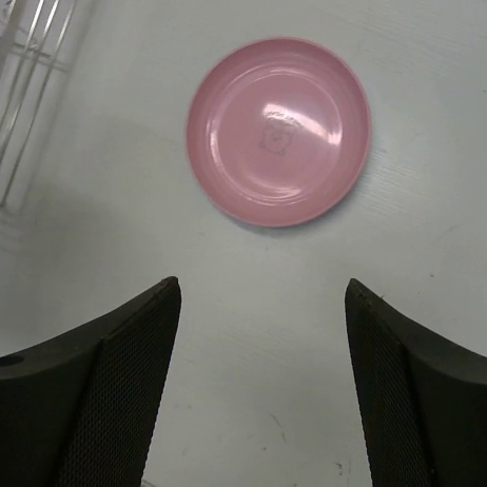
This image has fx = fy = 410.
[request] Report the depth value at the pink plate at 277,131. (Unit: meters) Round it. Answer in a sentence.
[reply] The pink plate at 277,131 appears at a camera distance of 0.46 m.
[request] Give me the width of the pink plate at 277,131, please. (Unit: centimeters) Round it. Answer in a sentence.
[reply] The span of the pink plate at 277,131 from edge to edge is 20 cm.
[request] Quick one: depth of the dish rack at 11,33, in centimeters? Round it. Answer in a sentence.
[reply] The dish rack at 11,33 has a depth from the camera of 52 cm.
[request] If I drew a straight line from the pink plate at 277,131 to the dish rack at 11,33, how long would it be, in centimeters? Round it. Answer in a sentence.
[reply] distance from the pink plate at 277,131 to the dish rack at 11,33 is roughly 38 cm
